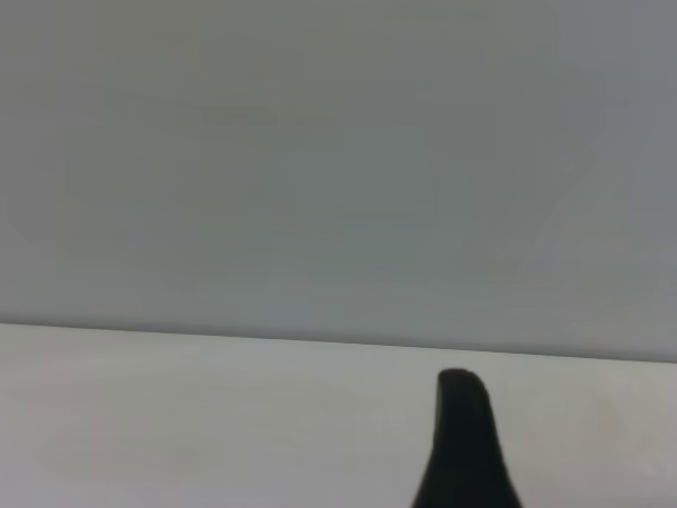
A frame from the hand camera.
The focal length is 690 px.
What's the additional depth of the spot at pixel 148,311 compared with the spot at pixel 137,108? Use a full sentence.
Along the optical axis, the spot at pixel 148,311 is offset behind the spot at pixel 137,108 by 6 in.

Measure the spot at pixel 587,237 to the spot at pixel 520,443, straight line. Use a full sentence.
The distance of the spot at pixel 587,237 from the spot at pixel 520,443 is about 9 in.

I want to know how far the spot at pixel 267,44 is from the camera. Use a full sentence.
The distance between the lens and the spot at pixel 267,44 is 21 in.

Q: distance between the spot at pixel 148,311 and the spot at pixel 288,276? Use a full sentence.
The 3D distance between the spot at pixel 148,311 and the spot at pixel 288,276 comes to 6 in.

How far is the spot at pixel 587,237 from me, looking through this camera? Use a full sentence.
Along the camera's viewing axis, the spot at pixel 587,237 is 27 in out.

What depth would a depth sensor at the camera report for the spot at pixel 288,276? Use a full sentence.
From the lens, the spot at pixel 288,276 is about 28 in away.

